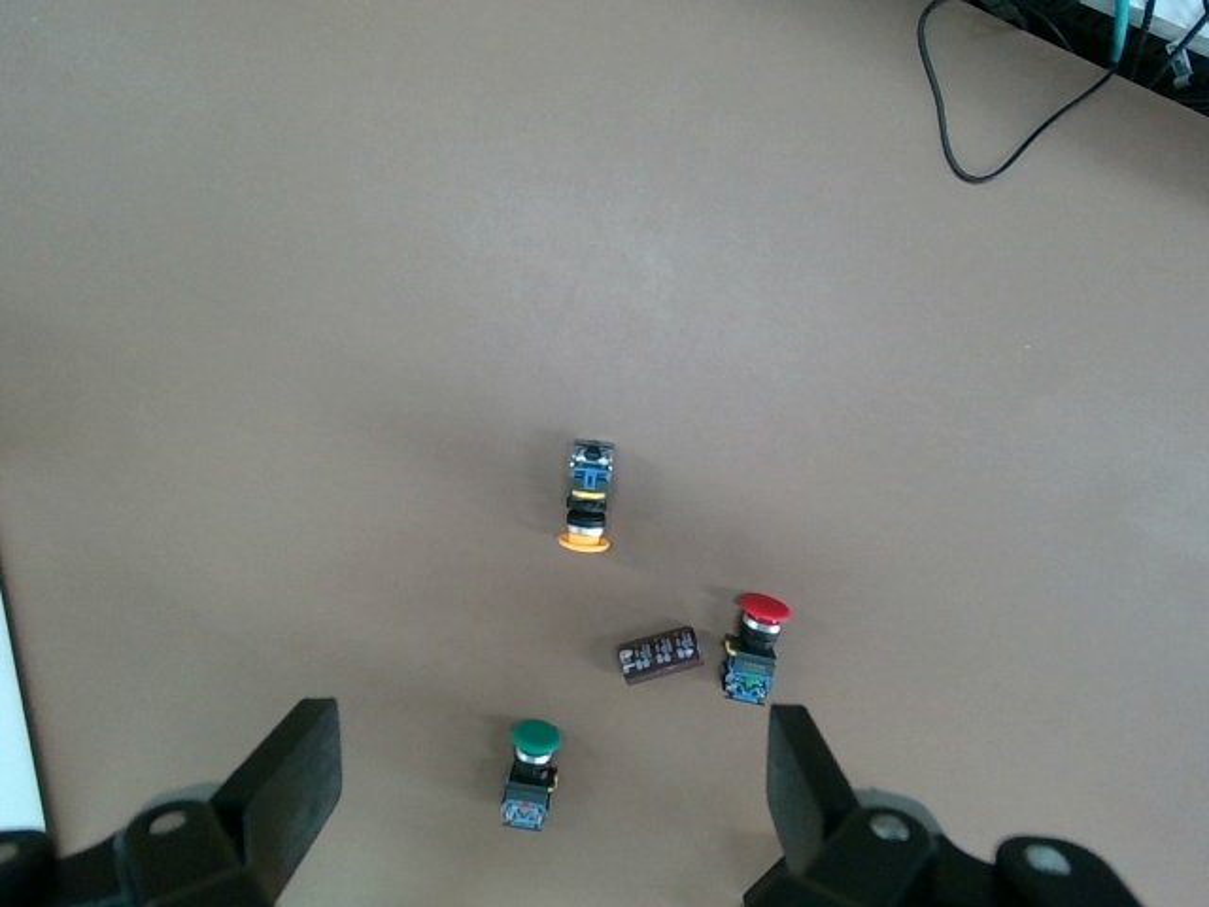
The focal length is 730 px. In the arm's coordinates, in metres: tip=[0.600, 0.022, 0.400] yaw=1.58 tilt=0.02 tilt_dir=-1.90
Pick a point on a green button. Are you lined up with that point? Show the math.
Green button: at (535, 737)
Where the gripper would land: (599, 484)
Gap right in the picture ≈ -0.055 m
Gap up in the picture ≈ -0.205 m
Picture right, in the arm's axes = (cos(yaw), sin(yaw)) = (cos(1.58), sin(1.58)) = (-0.009, 1.000)
Picture up, in the arm's axes = (-sin(yaw), cos(yaw)) = (-1.000, -0.009)
Move = gap right * picture right + gap up * picture up = -0.055 * (-0.009, 1.000) + (-0.205) * (-1.000, -0.009) = (0.205, -0.053) m
New position = tip + move = (0.600, 0.022) + (0.205, -0.053) = (0.805, -0.031) m
Distance to move = sqrt(0.205^2 + (-0.053)^2) = 0.212 m
Lined up (within 0.02 m)? 0.212 >= 0.02, so no
